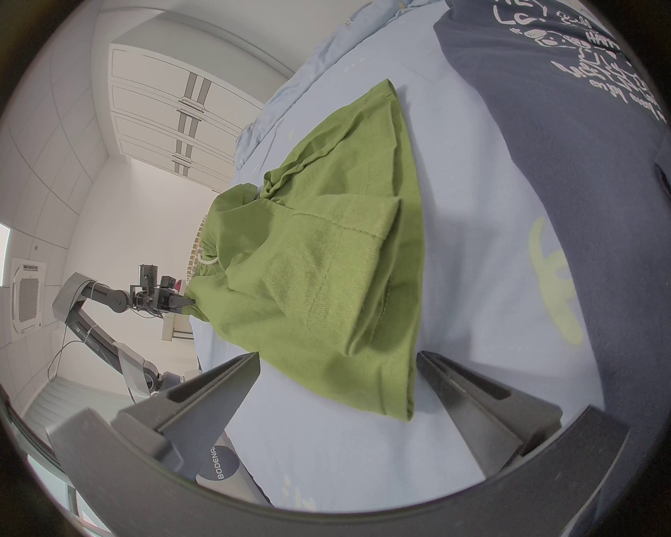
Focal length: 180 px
Pick the nearer of pixel column 260, row 176 and pixel column 463, row 158.
Pixel column 463, row 158.
Roughly how much farther back than pixel column 333, row 169 is pixel column 288, row 198? Use centimetres. Roughly is fine.
5 centimetres.
What depth does the camera see pixel column 297, row 400 at? Use centimetres. Roughly is fine.
11 centimetres.
So which is further, pixel column 453, row 131 or pixel column 280, row 411?
Pixel column 280, row 411.
